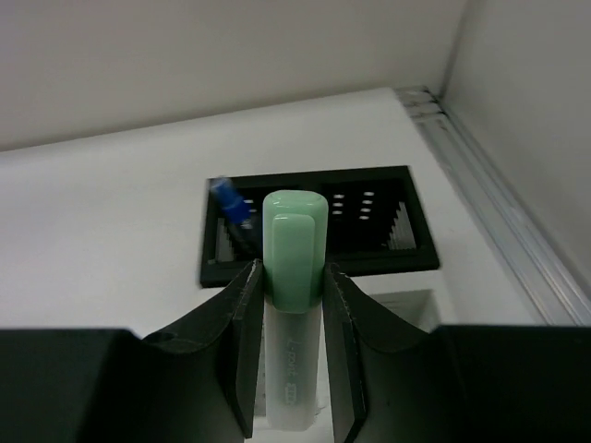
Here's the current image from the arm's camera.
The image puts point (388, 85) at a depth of six hundred fifteen millimetres.
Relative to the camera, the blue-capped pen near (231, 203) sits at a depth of three hundred fourteen millimetres.
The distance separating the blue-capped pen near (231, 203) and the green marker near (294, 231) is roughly one hundred ninety-four millimetres.
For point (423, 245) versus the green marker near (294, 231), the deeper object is point (423, 245).
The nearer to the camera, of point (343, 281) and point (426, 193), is point (343, 281).
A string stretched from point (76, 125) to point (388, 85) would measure five hundred four millimetres.
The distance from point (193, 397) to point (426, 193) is four hundred sixty-seven millimetres.
